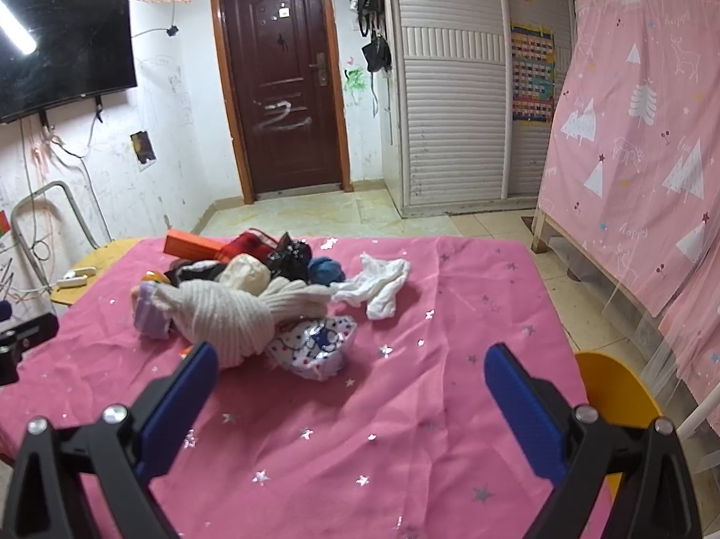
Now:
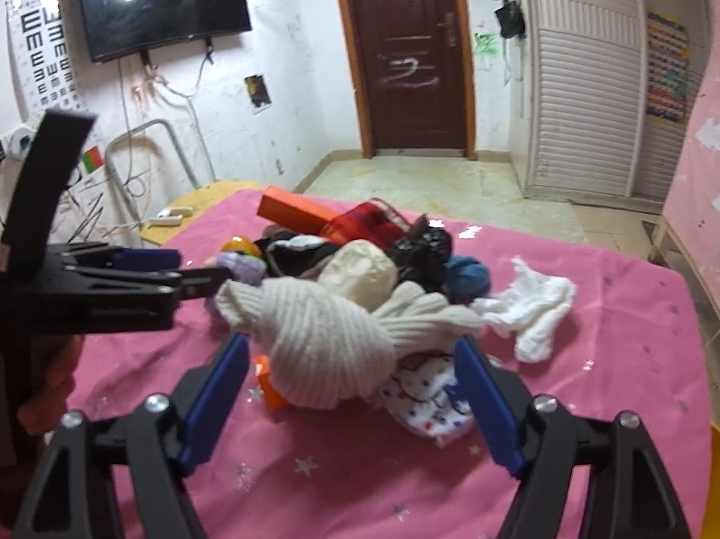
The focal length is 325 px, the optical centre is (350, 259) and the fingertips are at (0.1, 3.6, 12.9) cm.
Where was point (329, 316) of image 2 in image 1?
[226, 297]
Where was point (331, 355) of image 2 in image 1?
[230, 319]
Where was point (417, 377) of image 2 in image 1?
[293, 334]
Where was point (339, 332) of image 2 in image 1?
[233, 305]
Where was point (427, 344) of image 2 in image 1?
[294, 310]
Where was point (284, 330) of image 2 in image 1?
[198, 307]
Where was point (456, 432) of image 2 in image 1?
[329, 366]
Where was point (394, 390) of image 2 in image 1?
[279, 346]
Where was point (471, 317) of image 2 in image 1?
[322, 289]
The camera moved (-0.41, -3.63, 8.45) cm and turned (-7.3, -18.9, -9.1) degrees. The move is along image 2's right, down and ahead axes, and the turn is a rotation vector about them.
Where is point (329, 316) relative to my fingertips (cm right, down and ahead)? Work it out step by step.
Match in image 1: (226, 297)
Lens distortion: small
With the camera's turn undone = (226, 297) rotated by (7.3, 18.9, 9.1) degrees = (338, 244)
Disparity in y = 244 − 316 = -72 px
Pixels from centre = 244 − 259 = -15 px
Depth = (focal length × move down − pixels from centre × move ahead) ÷ disparity = (325 × (-3.63) − (-15) × 8.45) ÷ (-72) = (-1179.75 − (-126.75)) ÷ (-72) = -1053 ÷ (-72) = 14.6 cm
Right of the camera = (x − centre x) × depth ÷ focal length = (329 − 350) × 14.6 ÷ 325 = -0.9 cm
Down from the camera = (y − centre y) × depth ÷ focal length = (316 − 259) × 14.6 ÷ 325 = 2.6 cm
From the fingertips = (right, down, depth) − fingertips = (-0.9, 2.6, 14.6) − (0.1, 3.6, 12.9) = (-1.0, -1.0, 1.7) cm
Between the fingers? no
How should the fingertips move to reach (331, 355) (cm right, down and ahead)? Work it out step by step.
Match in image 1: (230, 319)
Lens distortion: small
With the camera's turn undone = (230, 319) rotated by (7.3, 18.9, 9.1) degrees = (339, 264)
Disparity in y = 264 − 355 = -91 px
Pixels from centre = 264 − 259 = 5 px
Depth = (focal length × move down − pixels from centre × move ahead) ÷ disparity = (325 × (-3.63) − 5 × 8.45) ÷ (-91) = (-1179.75 − 42.25) ÷ (-91) = -1222 ÷ (-91) = 13.4 cm
Right of the camera = (x − centre x) × depth ÷ focal length = (331 − 350) × 13.4 ÷ 325 = -0.8 cm
Down from the camera = (y − centre y) × depth ÷ focal length = (355 − 259) × 13.4 ÷ 325 = 4.0 cm
From the fingertips = (right, down, depth) − fingertips = (-0.8, 4.0, 13.4) − (0.1, 3.6, 12.9) = (-0.9, 0.4, 0.5) cm
Between the fingers? yes
